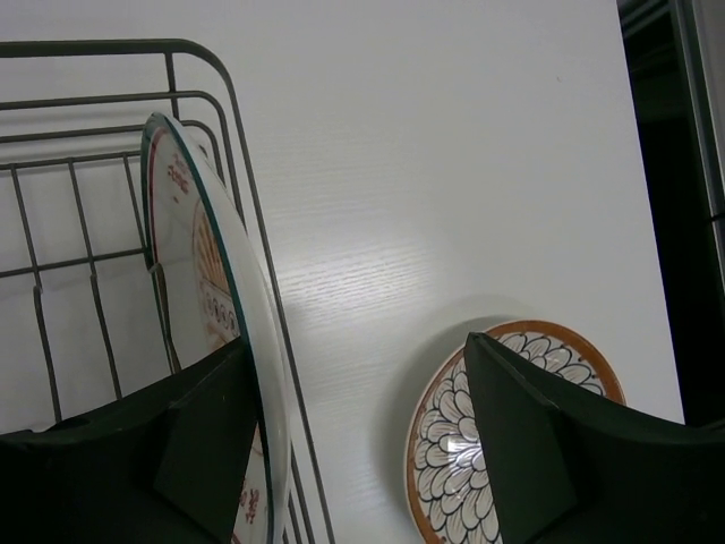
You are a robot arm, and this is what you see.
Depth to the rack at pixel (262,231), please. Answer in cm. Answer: Roughly 32.0 centimeters from the viewpoint.
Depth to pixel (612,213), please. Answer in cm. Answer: Roughly 42.2 centimeters from the viewpoint.
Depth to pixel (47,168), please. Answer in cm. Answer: Roughly 27.8 centimeters from the viewpoint.
